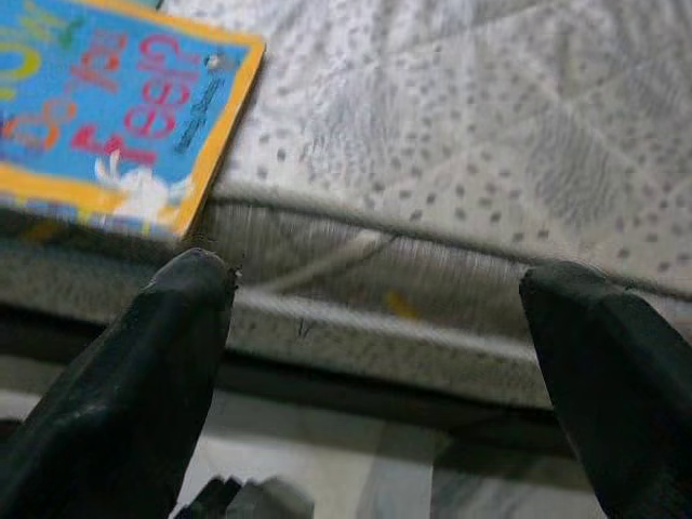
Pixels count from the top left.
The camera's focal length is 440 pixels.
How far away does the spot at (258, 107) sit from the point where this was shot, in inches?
11.4 inches

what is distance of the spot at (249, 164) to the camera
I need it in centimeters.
26.8 centimeters

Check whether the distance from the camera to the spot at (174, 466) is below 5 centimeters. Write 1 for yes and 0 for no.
0

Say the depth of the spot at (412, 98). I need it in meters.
0.317 meters

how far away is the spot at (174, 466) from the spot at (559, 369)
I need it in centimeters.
7.2 centimeters

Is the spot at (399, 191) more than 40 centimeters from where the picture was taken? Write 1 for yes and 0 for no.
0

